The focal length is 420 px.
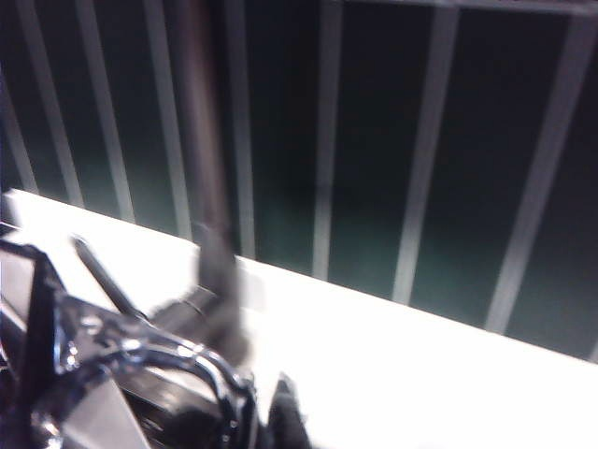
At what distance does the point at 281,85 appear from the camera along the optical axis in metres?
0.33

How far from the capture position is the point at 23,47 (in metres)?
0.43

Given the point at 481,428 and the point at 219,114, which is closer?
the point at 219,114

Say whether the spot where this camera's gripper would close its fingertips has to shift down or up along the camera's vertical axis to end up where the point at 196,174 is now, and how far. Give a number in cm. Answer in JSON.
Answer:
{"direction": "up", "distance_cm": 7.1}

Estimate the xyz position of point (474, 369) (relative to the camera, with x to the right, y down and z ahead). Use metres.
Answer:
(0.143, 0.124, 0.360)

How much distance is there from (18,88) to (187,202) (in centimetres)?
22.8

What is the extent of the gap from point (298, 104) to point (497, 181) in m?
0.16

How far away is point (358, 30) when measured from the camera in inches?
11.60

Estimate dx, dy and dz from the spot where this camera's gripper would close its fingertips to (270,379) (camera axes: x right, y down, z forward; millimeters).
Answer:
(-21, 100, 279)

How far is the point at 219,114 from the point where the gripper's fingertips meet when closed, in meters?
0.22

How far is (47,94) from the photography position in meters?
0.44

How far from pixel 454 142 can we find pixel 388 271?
0.13 metres

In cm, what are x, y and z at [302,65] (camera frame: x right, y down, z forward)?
(-0.2, -11.8, 32.0)

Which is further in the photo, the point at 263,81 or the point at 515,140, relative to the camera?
the point at 263,81

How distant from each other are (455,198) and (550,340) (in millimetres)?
138

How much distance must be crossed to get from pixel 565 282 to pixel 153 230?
0.39 m

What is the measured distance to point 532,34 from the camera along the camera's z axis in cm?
25.6

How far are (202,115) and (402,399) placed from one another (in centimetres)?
27.9

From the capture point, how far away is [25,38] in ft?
1.38

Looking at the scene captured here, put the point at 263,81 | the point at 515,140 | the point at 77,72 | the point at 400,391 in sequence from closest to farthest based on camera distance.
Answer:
the point at 515,140
the point at 263,81
the point at 400,391
the point at 77,72

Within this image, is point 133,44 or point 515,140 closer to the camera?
point 515,140

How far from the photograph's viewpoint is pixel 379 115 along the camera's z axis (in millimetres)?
314

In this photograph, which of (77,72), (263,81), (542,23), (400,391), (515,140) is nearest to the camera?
(542,23)

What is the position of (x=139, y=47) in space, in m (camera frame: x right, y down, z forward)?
(-0.143, -0.153, 0.372)

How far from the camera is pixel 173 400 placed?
1.138 ft

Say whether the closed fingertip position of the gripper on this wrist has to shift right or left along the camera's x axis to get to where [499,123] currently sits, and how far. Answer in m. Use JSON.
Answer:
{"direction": "right", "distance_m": 0.139}

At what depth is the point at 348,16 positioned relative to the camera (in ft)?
0.96
